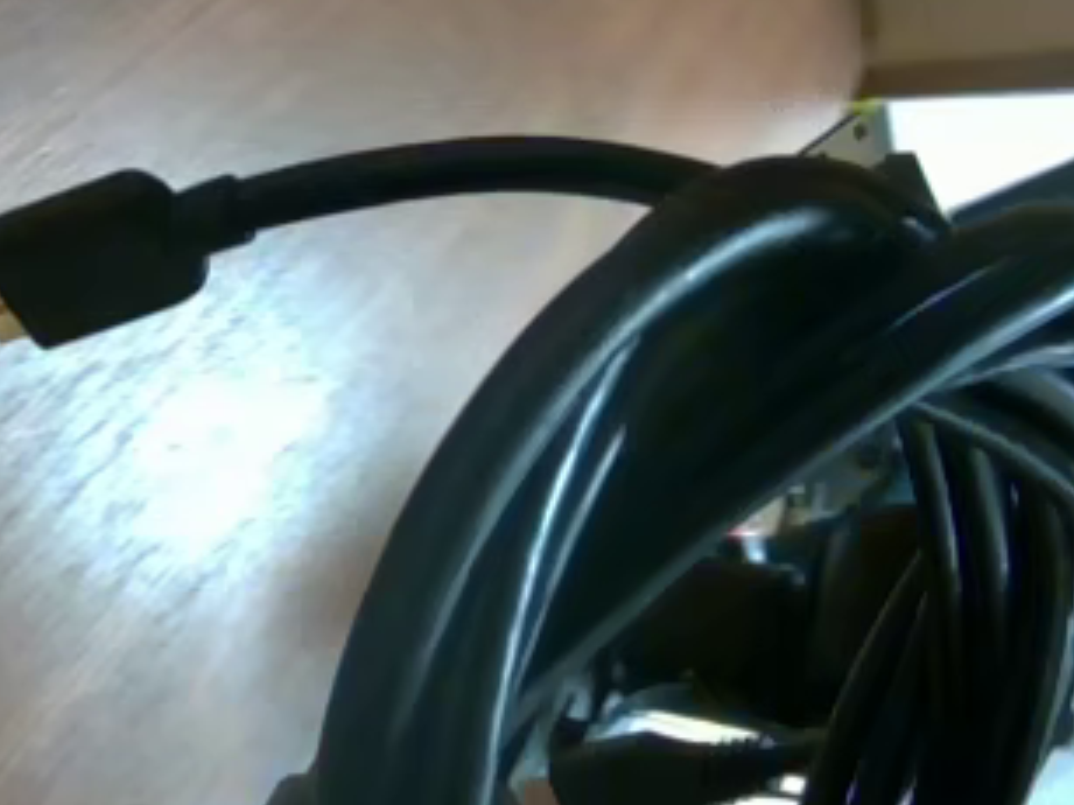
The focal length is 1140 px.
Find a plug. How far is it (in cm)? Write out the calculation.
Location: (75, 264)
Endpoints: (74, 191), (121, 323)
Size in pixels = sqrt((121 - 74)^2 + (323 - 191)^2) = 140 px
Physical size: about 1.7 cm
Depth = focal length * physical size / size in pixels = 1140 * 1.7 / 140 = 13.8 cm
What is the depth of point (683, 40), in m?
0.528
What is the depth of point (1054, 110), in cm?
78.2
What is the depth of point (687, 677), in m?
0.380
